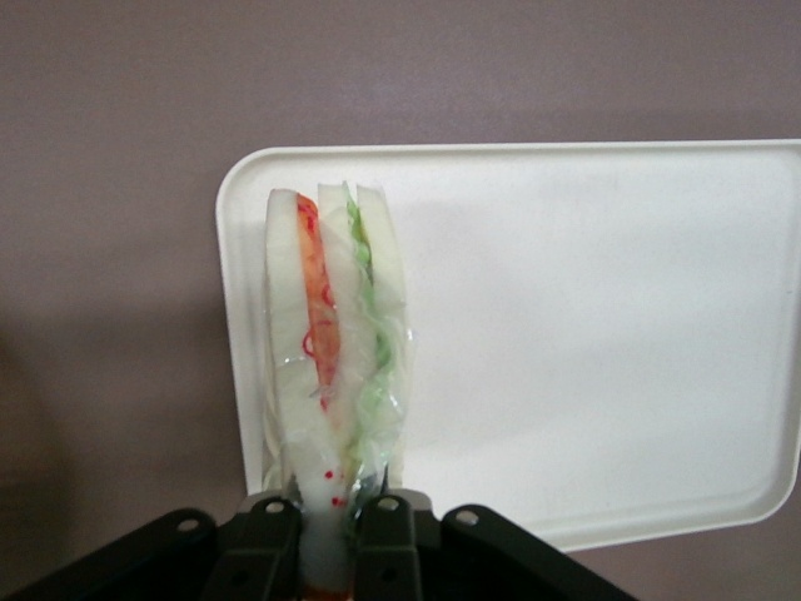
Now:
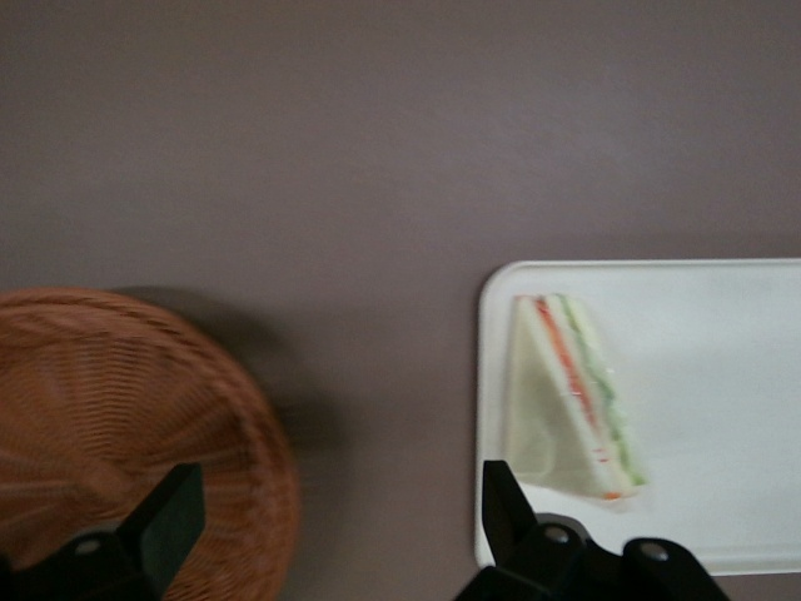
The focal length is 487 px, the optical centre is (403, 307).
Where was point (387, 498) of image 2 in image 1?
[122, 486]
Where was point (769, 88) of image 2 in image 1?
out of view
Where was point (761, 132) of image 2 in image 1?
out of view
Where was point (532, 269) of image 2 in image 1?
[293, 159]
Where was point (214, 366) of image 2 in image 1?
out of view
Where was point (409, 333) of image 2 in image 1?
[124, 254]
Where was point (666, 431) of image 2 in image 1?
[495, 376]
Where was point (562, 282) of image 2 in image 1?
[338, 177]
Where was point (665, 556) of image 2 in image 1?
on the gripper
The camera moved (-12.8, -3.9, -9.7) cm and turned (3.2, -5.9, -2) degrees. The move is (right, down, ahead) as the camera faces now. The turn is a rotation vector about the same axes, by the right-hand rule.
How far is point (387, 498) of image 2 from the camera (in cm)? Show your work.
Same point in image 1: (122, 486)
Lens distortion: small
Without the rotation = (122, 486) rotated by (-3.2, 5.9, 2) degrees = (174, 498)
Parallax in x = 174 - 387 = -213 px
Pixels from centre = 174 - 403 = -229 px
Depth = (focal length * move right - pixels from centre * move ahead) / parallax = (487 * (-12.8) - (-229) * (-9.7)) / (-213) = (-6233.6 - 2221.3) / (-213) = -8454.9 / (-213) = 39.7 cm
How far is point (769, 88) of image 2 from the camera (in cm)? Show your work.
Same point in image 1: out of view, so can't triangulate
Depth: about 36.2 cm
